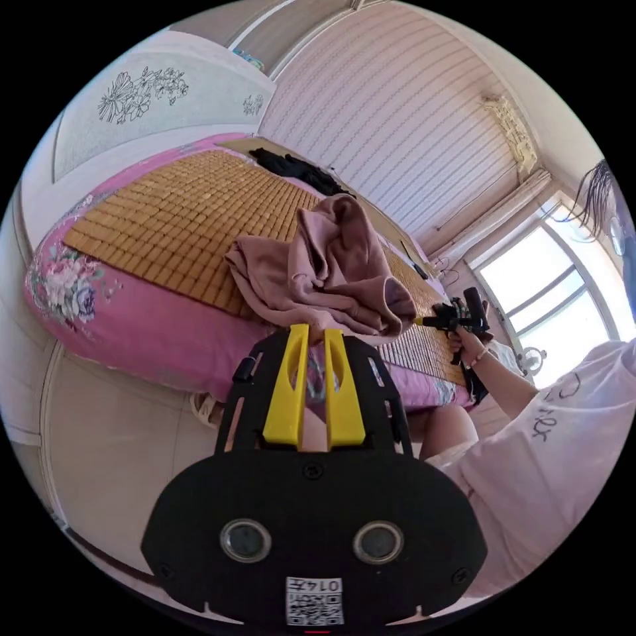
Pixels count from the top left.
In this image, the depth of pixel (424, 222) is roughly 174 centimeters.
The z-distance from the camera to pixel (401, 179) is 137 centimeters.
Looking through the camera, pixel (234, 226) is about 37 centimeters away.
